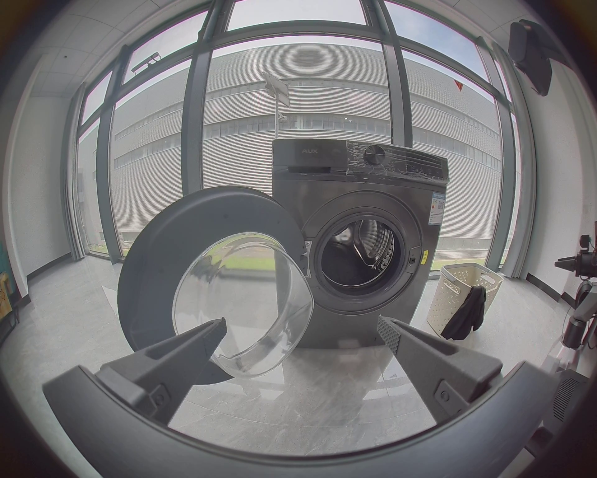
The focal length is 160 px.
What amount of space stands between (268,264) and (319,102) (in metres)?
1.145

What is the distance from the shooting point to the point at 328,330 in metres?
0.609

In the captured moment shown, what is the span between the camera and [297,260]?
44.1 centimetres

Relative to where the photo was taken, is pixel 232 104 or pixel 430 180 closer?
pixel 430 180

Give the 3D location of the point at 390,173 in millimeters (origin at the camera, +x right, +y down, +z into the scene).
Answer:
(269, -191, 413)

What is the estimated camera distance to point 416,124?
2.742 feet

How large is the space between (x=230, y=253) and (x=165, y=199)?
52.49 inches

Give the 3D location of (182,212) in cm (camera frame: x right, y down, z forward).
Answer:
(-16.3, -3.8, 19.6)

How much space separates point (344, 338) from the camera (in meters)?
0.620

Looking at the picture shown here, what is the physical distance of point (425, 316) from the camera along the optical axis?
2.577 feet

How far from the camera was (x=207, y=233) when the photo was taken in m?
0.234

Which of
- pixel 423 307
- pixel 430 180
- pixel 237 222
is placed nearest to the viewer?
pixel 237 222

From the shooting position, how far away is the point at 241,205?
27.3 cm

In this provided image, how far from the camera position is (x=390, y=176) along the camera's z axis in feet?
1.369

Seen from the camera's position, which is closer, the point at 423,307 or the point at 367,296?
the point at 367,296

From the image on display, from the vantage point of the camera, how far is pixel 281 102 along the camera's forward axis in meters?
0.897

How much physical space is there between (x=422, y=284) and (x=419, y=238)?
0.203m

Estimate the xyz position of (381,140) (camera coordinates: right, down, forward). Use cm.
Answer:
(57.9, -68.3, 93.8)

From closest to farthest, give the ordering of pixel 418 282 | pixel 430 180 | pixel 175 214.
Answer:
1. pixel 175 214
2. pixel 430 180
3. pixel 418 282

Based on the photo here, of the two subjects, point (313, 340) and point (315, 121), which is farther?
point (315, 121)

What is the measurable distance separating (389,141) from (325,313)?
1164 mm

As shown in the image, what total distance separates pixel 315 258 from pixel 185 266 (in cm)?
38.4

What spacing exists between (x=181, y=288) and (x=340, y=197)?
43.8 cm
